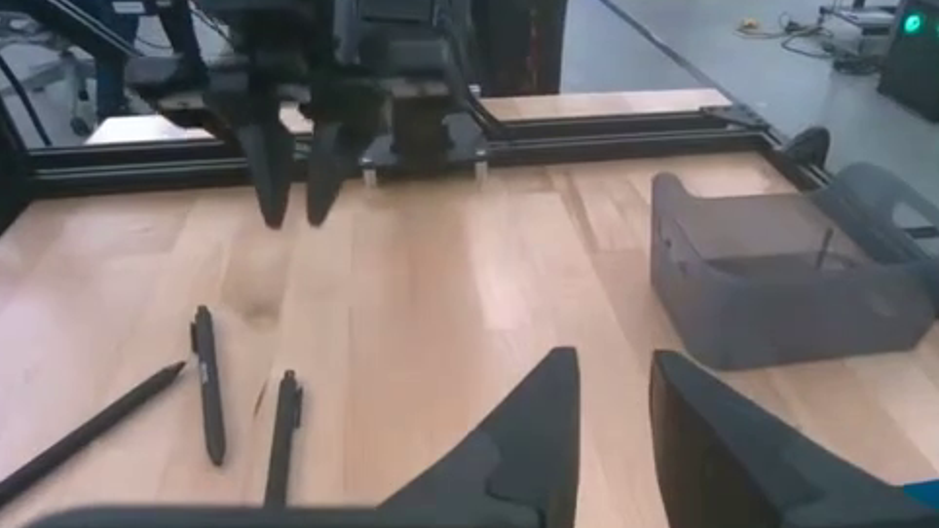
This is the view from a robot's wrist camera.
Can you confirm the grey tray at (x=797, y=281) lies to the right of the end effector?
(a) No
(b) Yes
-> b
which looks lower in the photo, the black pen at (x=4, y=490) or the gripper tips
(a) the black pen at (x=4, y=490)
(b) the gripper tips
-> a
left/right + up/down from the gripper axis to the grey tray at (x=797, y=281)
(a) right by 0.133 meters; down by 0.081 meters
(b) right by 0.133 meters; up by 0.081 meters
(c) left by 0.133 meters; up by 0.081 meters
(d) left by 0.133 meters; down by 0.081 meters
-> a
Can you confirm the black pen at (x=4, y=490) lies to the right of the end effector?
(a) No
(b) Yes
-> a
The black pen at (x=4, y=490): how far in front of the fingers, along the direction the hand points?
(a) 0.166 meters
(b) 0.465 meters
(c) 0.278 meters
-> a
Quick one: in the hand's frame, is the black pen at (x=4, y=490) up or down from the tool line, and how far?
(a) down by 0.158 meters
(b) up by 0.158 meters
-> a
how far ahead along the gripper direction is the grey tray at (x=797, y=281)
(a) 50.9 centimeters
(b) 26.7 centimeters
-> b
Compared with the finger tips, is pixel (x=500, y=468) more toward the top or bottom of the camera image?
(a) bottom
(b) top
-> a
